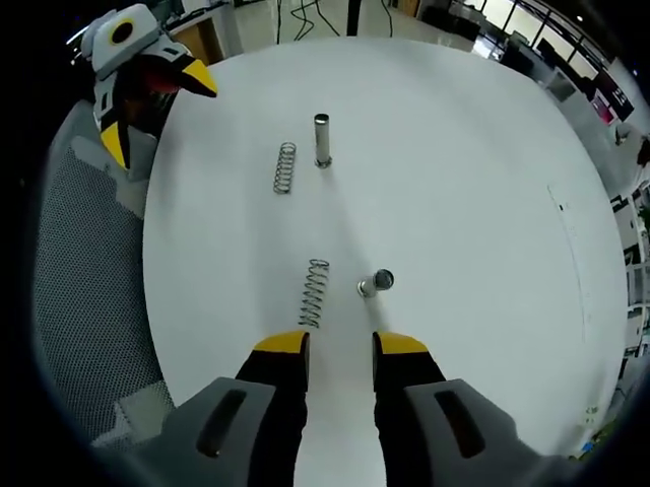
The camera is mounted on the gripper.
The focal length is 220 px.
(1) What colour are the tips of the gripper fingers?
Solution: The tips of the gripper fingers are yellow.
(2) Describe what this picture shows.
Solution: A gripper with yellow-tipped fingers is over a white table with two coiled springs and two small metal cylinders on it, while a second gripper is visible at the upper left and an office-like room lies beyond.
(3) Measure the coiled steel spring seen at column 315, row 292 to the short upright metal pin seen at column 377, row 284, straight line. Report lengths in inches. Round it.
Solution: around 3 in
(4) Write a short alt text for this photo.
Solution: Wide-angle view from a robot gripper over a white table holding small metal parts, with another gripper at the upper left.
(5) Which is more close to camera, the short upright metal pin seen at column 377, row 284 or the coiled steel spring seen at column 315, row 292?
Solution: the short upright metal pin
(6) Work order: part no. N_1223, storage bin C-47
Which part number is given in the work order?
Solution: The part number given is N_1223.
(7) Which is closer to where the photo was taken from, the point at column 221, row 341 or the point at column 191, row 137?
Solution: the point at column 221, row 341
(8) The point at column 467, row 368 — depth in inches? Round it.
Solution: around 6 in
